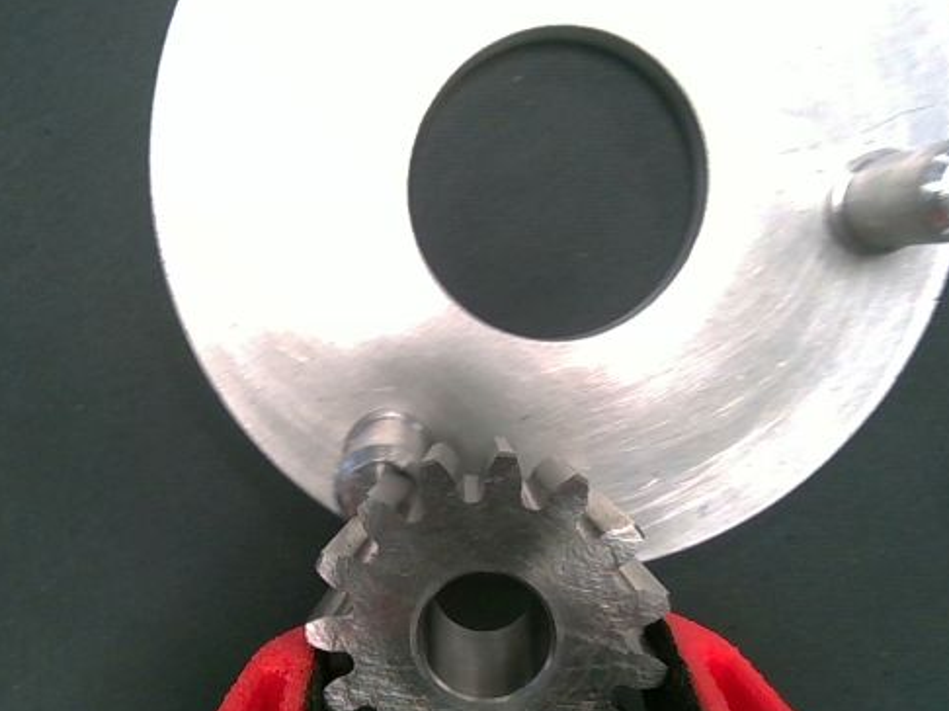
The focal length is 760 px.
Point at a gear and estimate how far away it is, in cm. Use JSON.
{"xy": [491, 700], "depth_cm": 8.5}
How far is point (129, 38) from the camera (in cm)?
12.5
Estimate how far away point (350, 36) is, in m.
0.118
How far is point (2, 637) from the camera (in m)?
0.152
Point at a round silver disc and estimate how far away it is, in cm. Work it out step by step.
Position in the image: (696, 411)
Opposite edges: (166, 270), (948, 270)
Apparent size = 948 − 166 = 782 px
Real size ≈ 13.1 cm
Depth = focal length × real size / apparent size = 760 × 13.1 / 782 = 12.7 cm
